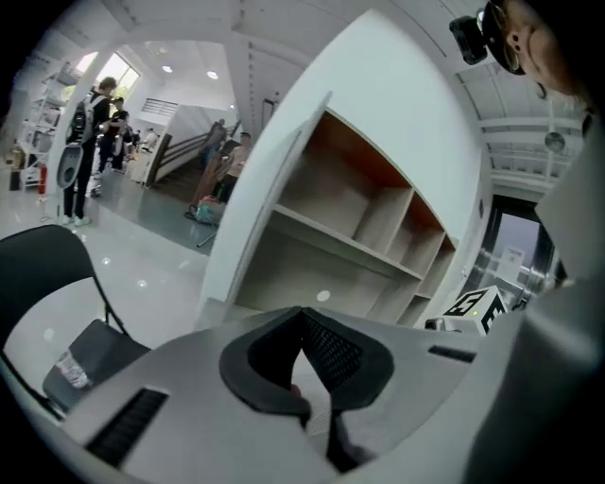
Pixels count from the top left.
The estimated depth of the surface at (212, 310) from the camera is 346 millimeters.
The estimated depth of the surface at (346, 198) from the camera is 426 millimeters.
The estimated depth of the surface at (290, 202) from the camera is 379 millimeters.
